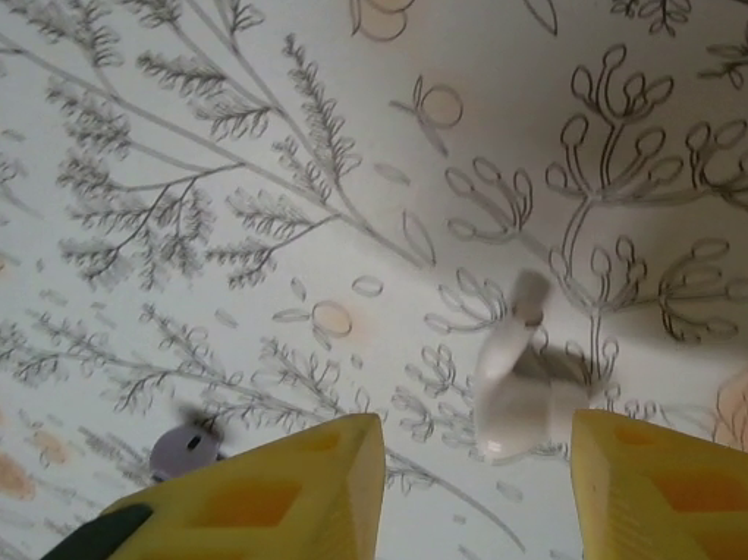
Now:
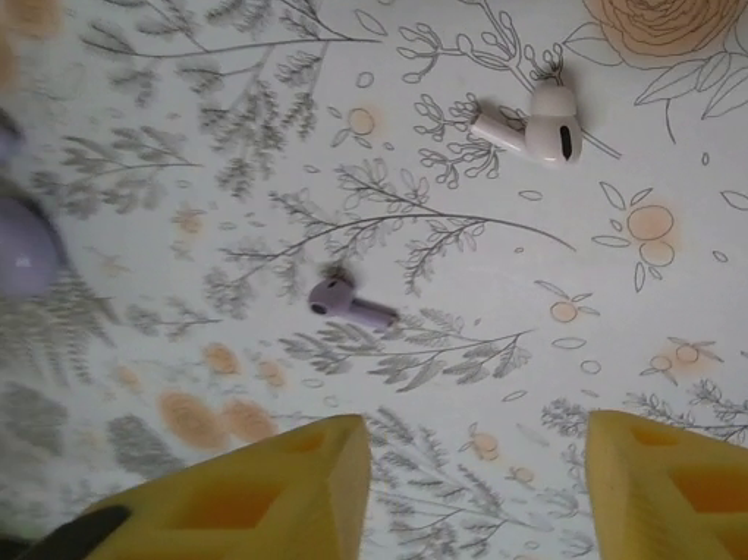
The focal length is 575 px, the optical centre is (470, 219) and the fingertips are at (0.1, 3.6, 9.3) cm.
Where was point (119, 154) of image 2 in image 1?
out of view
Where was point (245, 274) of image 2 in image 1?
[57, 353]
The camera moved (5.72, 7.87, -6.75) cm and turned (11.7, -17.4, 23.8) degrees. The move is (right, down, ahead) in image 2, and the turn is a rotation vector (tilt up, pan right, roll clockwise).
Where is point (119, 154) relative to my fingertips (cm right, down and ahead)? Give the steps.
Match in image 1: out of view, so can't triangulate
Depth by eye ≈ 22.6 cm
Right of the camera ≈ -14.0 cm
Down from the camera ≈ -2.6 cm
Offset = (right, down, depth) - fingertips = (-14.0, -2.6, 22.6) - (0.1, 3.6, 9.3) = (-14.1, -6.2, 13.3) cm
Between the fingers? no
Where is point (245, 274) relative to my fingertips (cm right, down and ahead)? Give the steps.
Match in image 1: (57, 353)
Lens distortion: small
With the camera's turn undone = (57, 353) rotated by (-11.7, 17.4, -23.8) degrees = (355, 572)
Shift in y = 572 - 274 = 298 px
Pixels from centre = 572 - 219 = 353 px
Depth = (focal length × move down - pixels from centre × move ahead) / shift = (575 × 7.87 - 353 × (-6.75)) / 298 = (4525.25 - (-2382.75)) / 298 = 6908 / 298 = 23.2 cm
Right of the camera = (x - centre x) × depth / focal length = (245 - 470) × 23.2 / 575 = -9.1 cm
Down from the camera = (y - centre y) × depth / focal length = (274 - 219) × 23.2 / 575 = 2.2 cm
Offset = (right, down, depth) - fingertips = (-9.1, 2.2, 23.2) - (0.1, 3.6, 9.3) = (-9.2, -1.4, 13.9) cm
Between the fingers? no
